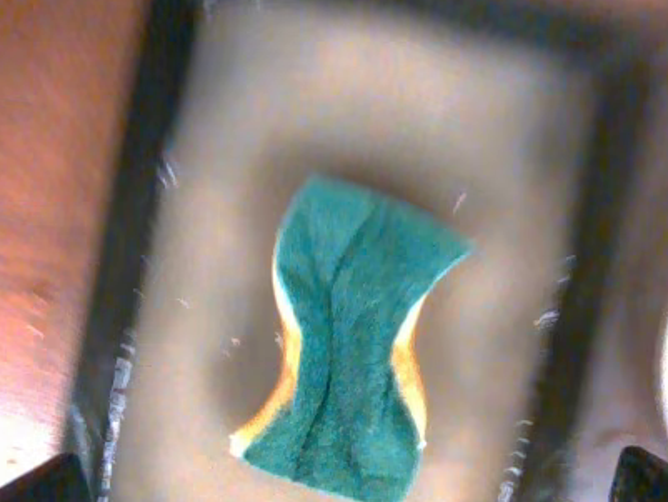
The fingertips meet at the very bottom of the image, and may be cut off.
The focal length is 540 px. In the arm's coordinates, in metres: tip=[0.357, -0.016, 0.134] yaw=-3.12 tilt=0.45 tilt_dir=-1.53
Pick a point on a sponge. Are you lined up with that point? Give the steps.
Sponge: at (350, 347)
Spot straight below the gripper: (354, 380)
Error right in the picture: about -0.002 m
Error up in the picture: about 0.011 m
Picture right, in the arm's axes = (cos(yaw), sin(yaw)) = (cos(-3.12), sin(-3.12)) = (-1.000, -0.022)
Picture up, in the arm's axes = (-sin(yaw), cos(yaw)) = (0.022, -1.000)
Move = error right * picture right + error up * picture up = -0.002 * (-1.000, -0.022) + 0.011 * (0.022, -1.000) = (0.002, -0.011) m
Goal = tip + move = (0.357, -0.016) + (0.002, -0.011) = (0.359, -0.027) m
Distance to move = sqrt(0.002^2 + (-0.011)^2) = 0.011 m
Lined up (within 0.02 m)? 0.011 < 0.02, so yes
